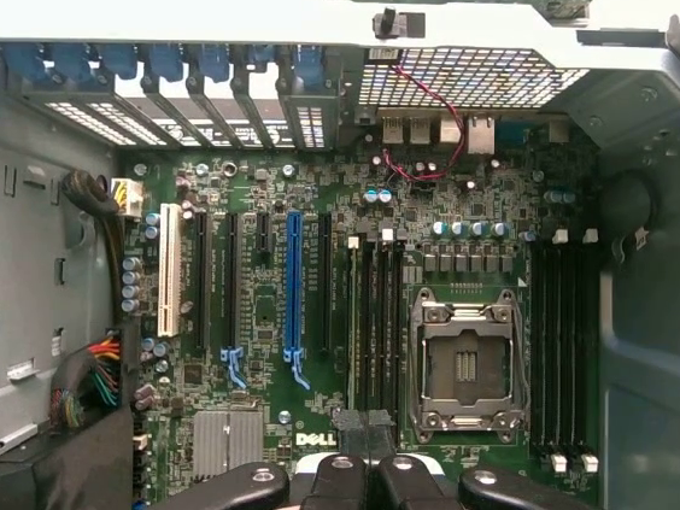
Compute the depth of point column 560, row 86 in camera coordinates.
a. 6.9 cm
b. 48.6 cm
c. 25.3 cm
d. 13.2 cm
c. 25.3 cm
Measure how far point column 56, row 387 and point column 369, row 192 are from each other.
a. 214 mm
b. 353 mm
a. 214 mm
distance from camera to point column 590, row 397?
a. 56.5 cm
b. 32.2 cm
b. 32.2 cm
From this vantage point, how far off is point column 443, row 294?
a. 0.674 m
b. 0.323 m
b. 0.323 m
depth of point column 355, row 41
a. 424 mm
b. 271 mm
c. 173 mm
c. 173 mm
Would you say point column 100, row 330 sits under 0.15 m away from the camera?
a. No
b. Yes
a. No
